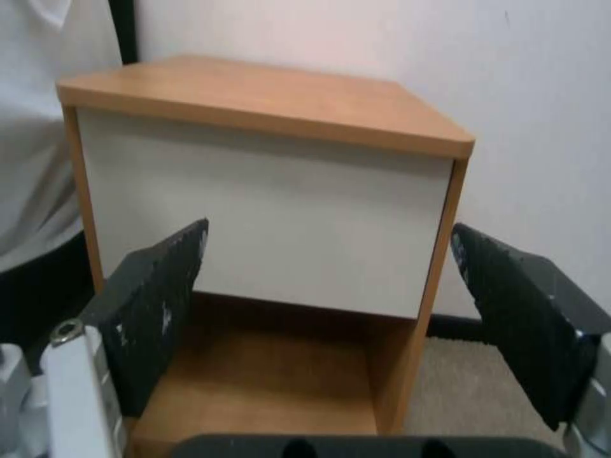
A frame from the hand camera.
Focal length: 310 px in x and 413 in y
Between point (219, 185) and point (516, 147), what's closest to the camera?
A) point (516, 147)
B) point (219, 185)
B) point (219, 185)
From this vantage point, how far off is point (135, 72)?
A) 61 centimeters
B) 36 centimeters
B) 36 centimeters
Along the viewing direction, how far away is point (382, 346)?
A) 104 centimeters
B) 48 centimeters
C) 222 centimeters
B) 48 centimeters
Give the depth of point (500, 272) relative to the camera.
A) 5 centimeters
B) 9 centimeters
B) 9 centimeters
From this vantage point, how far off is point (376, 113)?
A) 67 centimeters
B) 15 centimeters
C) 142 centimeters
D) 32 centimeters
D) 32 centimeters
distance camera point (396, 151)
A) 46 centimeters
B) 29 centimeters
C) 11 centimeters
D) 18 centimeters
B) 29 centimeters
How much is the distance from point (396, 151) to point (500, 272)?
A) 21 centimeters
B) 7 centimeters
C) 13 centimeters
D) 4 centimeters
A) 21 centimeters
